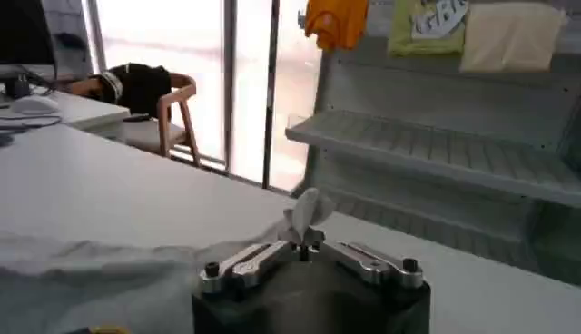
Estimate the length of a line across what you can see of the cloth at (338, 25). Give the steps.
True size ≈ 17.8 cm
Edges: (306, 25), (365, 25)
Size in pixels = 365 − 306 = 59 px
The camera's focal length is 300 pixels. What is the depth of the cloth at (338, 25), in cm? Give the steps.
Depth = focal length × true size ÷ size in pixels = 300 × 17.8 ÷ 59 = 90.5 cm
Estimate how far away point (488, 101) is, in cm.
109.5
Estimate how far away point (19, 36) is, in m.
0.922
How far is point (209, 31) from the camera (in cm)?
180.9
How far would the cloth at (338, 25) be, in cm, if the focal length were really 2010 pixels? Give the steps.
Depth = focal length × true size ÷ size in pixels = 2010 × 17.8 ÷ 59 = 606.4 cm
